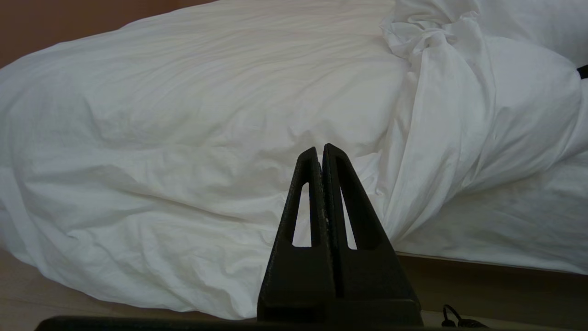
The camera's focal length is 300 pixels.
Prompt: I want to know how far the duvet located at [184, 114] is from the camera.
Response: 505mm

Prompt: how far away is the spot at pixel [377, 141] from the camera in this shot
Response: 463mm

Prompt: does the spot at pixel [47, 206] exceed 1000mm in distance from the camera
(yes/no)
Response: no

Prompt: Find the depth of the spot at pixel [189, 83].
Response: 547mm

